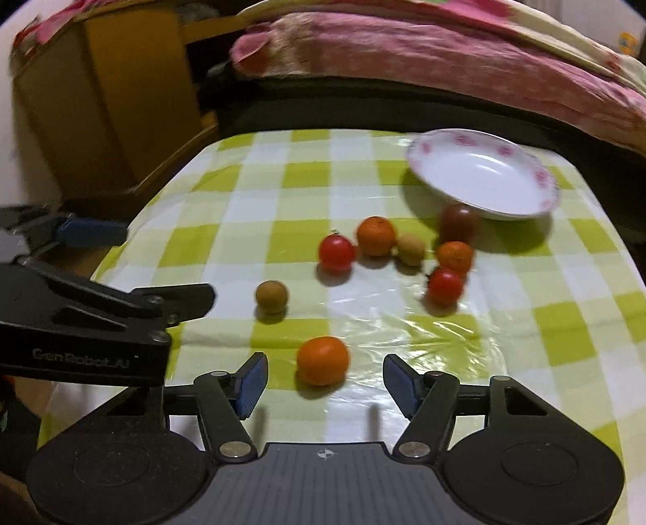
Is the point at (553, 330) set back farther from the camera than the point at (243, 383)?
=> Yes.
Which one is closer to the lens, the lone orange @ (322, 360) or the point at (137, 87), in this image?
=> lone orange @ (322, 360)
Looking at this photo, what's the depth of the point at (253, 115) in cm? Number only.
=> 43.0
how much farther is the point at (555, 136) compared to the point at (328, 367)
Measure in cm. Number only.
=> 16.8
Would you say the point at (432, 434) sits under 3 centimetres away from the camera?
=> No.
